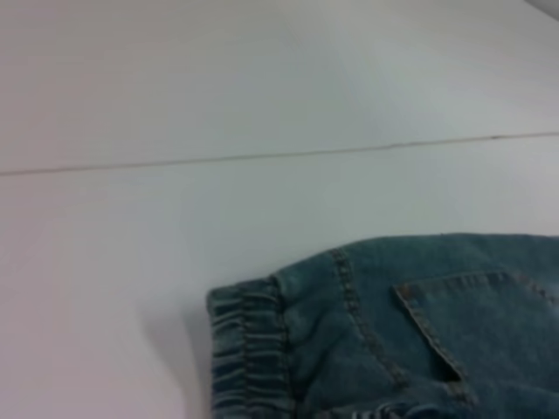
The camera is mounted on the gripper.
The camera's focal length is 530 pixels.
| the point at (293,56) distance to camera | 583mm. |
| the point at (331,22) z-depth | 685mm. |
| far object the point at (24,190) vs the point at (431,396) | The point at (24,190). |
| range the point at (254,141) to the point at (221,180) | 61mm. |
| distance camera to the point at (221,180) | 398mm. |
| distance camera to the point at (105,78) | 459mm. |
| d(the point at (331,22), the point at (24,190)) | 470mm. |
